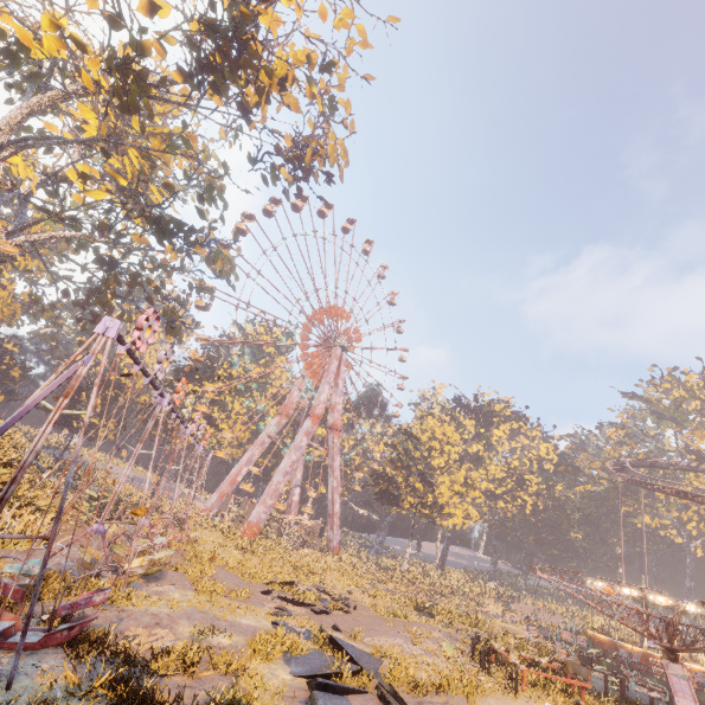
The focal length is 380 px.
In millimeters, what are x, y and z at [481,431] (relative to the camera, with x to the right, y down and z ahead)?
(21459, 13266, 62280)

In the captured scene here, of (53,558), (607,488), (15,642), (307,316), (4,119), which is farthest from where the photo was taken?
(607,488)

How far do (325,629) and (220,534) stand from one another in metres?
21.1

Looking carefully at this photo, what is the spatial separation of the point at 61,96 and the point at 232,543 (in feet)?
102

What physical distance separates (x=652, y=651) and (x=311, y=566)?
88.0 feet

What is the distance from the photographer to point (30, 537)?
258 inches

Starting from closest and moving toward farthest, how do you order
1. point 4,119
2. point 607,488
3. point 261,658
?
1. point 261,658
2. point 4,119
3. point 607,488

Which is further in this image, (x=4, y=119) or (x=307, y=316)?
(x=307, y=316)

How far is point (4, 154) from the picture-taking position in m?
17.2

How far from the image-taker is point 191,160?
21.5m

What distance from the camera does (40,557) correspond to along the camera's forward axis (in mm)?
13498

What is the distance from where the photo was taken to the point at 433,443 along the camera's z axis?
46021 millimetres

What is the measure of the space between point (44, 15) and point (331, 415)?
44.9m

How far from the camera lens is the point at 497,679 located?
1228cm

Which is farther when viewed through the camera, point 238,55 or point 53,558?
point 238,55

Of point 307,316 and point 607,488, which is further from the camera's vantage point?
point 607,488

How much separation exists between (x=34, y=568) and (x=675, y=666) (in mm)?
20820

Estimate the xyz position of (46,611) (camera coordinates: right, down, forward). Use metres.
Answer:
(-7.79, 6.64, 9.62)

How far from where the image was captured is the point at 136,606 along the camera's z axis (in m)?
11.1

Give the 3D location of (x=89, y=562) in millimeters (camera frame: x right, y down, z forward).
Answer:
(-8578, 6873, 12337)

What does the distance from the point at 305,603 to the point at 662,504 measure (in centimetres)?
6568

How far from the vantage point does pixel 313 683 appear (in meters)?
8.78

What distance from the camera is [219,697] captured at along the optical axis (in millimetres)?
7117
